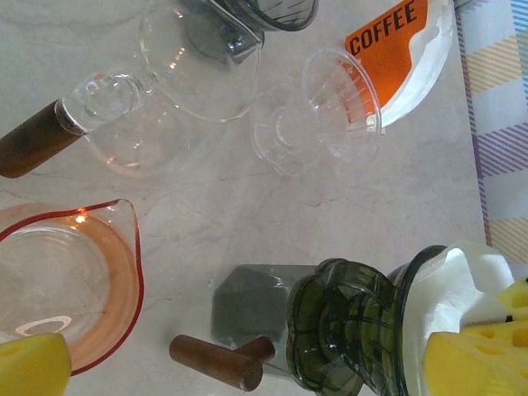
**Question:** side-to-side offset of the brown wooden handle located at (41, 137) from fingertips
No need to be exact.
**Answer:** Left: 10 centimetres.

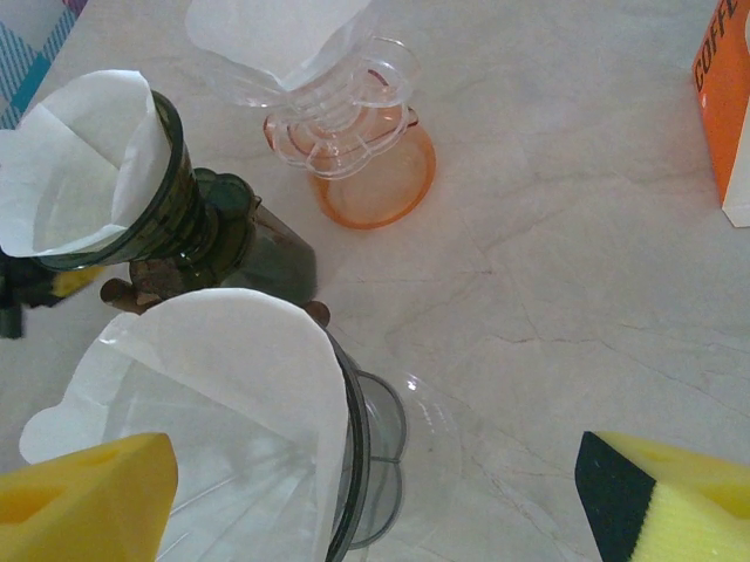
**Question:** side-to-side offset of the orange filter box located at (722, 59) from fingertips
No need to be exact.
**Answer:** Right: 21 centimetres.

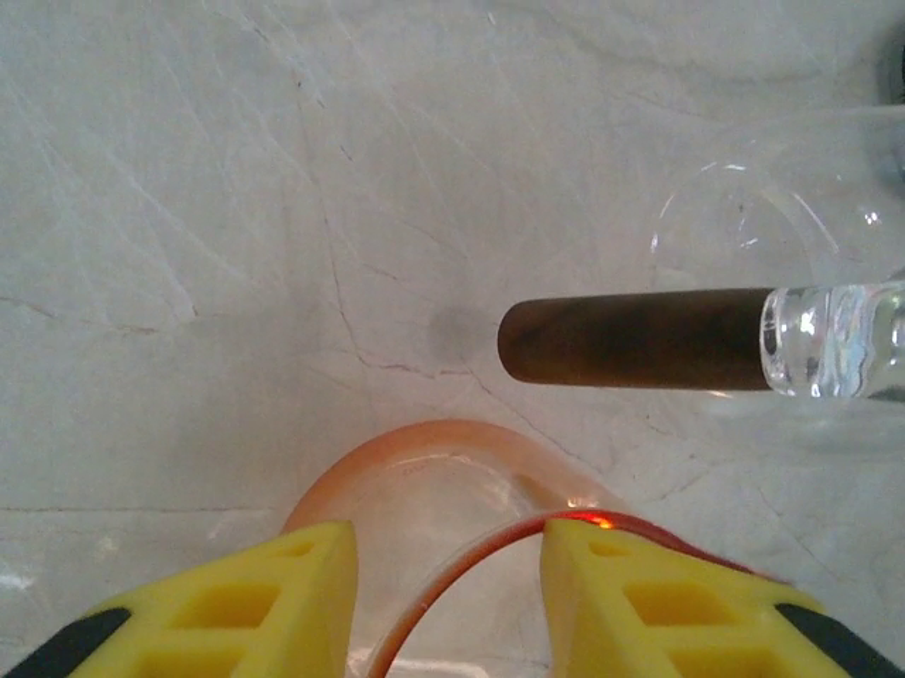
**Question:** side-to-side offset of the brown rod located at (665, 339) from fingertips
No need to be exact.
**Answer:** Right: 4 centimetres.

